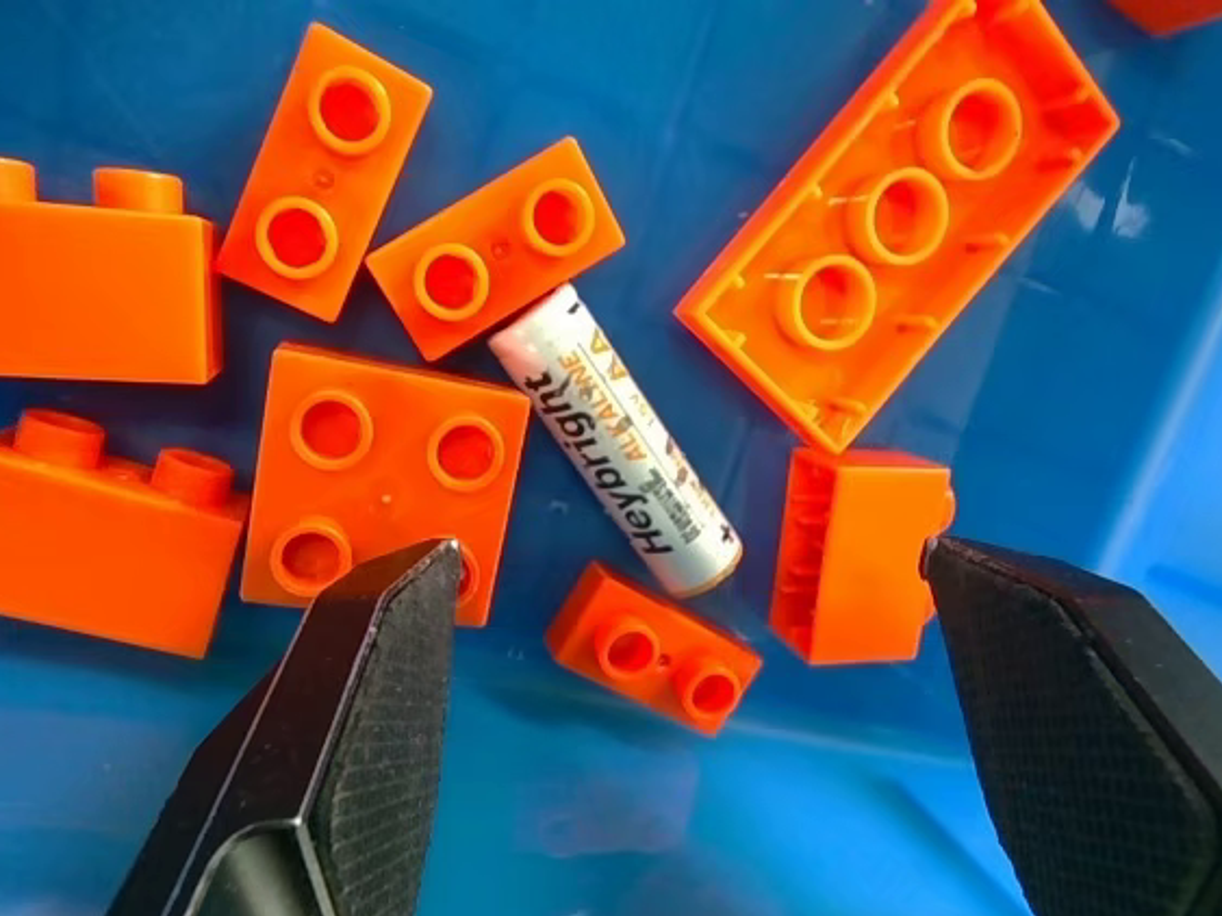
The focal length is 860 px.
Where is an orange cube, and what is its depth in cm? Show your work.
Pixel: (68, 537)
Edge pixels: (66, 627), (108, 459)
Apparent size = √((108 − 66)² + (627 − 459)²) = 173 px
Actual size ≈ 2.1 cm
Depth = focal length × actual size ÷ apparent size = 860 × 2.1 ÷ 173 = 10.4 cm
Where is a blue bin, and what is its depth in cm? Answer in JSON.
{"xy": [797, 878], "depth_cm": 11.0}
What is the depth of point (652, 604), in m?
0.129
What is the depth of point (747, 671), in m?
0.134
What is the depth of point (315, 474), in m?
0.108
